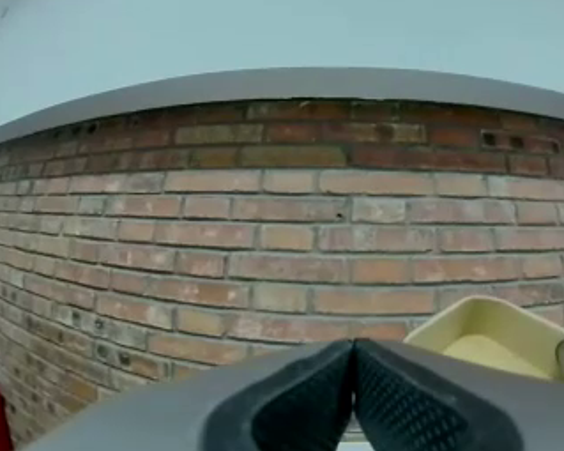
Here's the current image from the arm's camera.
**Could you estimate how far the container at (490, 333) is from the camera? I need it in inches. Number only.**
6.5

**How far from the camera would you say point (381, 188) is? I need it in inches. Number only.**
19.3

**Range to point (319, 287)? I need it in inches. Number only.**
19.2

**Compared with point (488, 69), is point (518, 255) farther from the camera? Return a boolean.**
True

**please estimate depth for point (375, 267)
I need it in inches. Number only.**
18.4

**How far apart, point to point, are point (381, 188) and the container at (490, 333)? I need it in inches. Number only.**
14.4

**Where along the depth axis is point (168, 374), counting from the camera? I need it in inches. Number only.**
20.9

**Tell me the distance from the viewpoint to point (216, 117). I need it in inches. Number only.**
24.1

